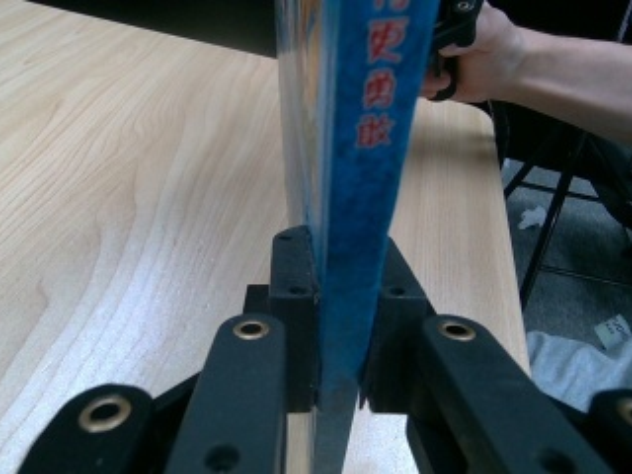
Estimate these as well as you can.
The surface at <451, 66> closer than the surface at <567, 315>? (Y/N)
Y

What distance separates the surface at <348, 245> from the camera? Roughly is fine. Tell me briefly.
Roughly 6 cm.

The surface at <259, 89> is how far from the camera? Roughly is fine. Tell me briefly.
Maybe 40 cm.

